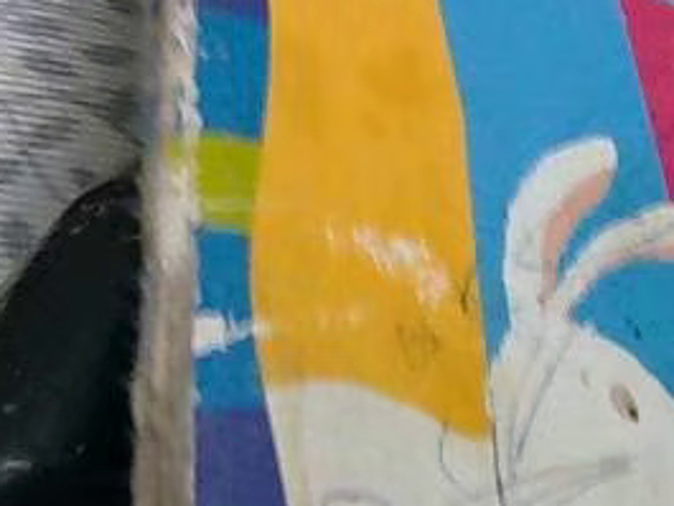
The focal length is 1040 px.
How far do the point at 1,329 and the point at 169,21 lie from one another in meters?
0.023

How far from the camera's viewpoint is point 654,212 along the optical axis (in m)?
0.083

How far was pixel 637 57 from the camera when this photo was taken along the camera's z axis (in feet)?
0.292

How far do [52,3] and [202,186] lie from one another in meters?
0.054

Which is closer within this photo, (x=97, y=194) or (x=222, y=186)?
(x=222, y=186)

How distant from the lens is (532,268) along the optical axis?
0.241 feet

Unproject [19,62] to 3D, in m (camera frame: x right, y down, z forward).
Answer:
(-0.030, -0.019, 0.106)

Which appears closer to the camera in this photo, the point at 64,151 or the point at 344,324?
the point at 344,324

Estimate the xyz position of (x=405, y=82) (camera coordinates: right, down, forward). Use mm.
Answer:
(5, -12, 74)

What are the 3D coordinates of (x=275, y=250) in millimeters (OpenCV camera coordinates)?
(-3, 0, 64)

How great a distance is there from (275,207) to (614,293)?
0.028 metres

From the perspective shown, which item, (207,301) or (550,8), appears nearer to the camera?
(207,301)

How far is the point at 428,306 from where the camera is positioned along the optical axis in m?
0.068

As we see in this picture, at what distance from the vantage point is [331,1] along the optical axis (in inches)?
2.87

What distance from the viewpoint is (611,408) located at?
73mm

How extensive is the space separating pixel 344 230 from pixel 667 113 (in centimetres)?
3.7

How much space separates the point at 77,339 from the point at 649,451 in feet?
0.131

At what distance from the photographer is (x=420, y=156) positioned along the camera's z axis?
0.236 ft

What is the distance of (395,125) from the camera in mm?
72

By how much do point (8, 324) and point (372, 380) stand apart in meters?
0.025

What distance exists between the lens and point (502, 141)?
3.02 inches
